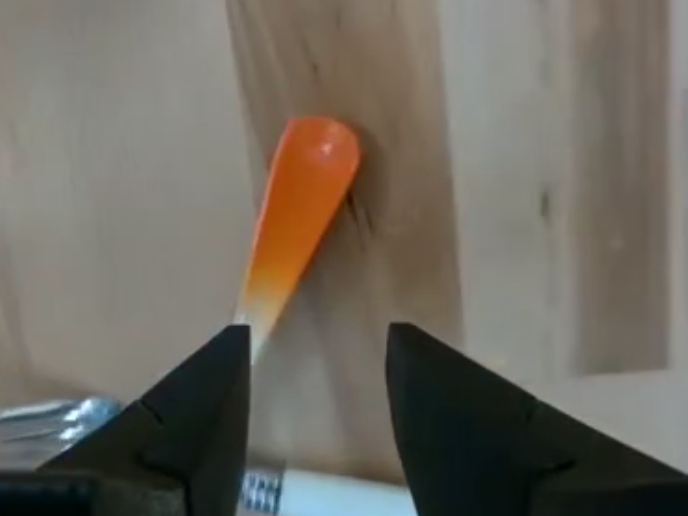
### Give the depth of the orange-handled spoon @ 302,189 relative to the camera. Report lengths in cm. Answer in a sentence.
Relative to the camera, the orange-handled spoon @ 302,189 sits at a depth of 11.7 centimetres.

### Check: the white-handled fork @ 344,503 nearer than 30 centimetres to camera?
yep

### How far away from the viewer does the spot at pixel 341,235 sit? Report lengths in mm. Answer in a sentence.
The spot at pixel 341,235 appears at a camera distance of 126 millimetres.

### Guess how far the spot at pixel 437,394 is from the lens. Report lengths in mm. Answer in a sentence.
The camera is separated from the spot at pixel 437,394 by 82 millimetres.

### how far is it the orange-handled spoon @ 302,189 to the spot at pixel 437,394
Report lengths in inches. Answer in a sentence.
The segment joining the orange-handled spoon @ 302,189 and the spot at pixel 437,394 has a length of 2.0 inches.

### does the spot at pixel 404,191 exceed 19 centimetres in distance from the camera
nope

